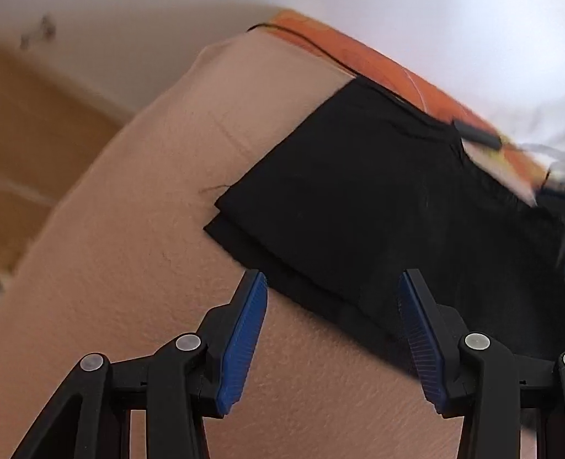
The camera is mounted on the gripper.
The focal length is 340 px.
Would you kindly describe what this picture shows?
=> A two-fingered gripper with blue pads is held above a folded black cloth lying on a peach-coloured fabric surface, with a dark cable and an orange patterned area in the background.
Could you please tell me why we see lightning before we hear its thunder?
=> Light travels much faster through air than sound does.
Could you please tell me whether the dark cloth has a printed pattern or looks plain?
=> The dark cloth looks plain, with no visible printed pattern.
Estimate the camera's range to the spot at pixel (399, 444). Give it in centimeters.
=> 14.2 cm
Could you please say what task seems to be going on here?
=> Folding or picking up a cloth
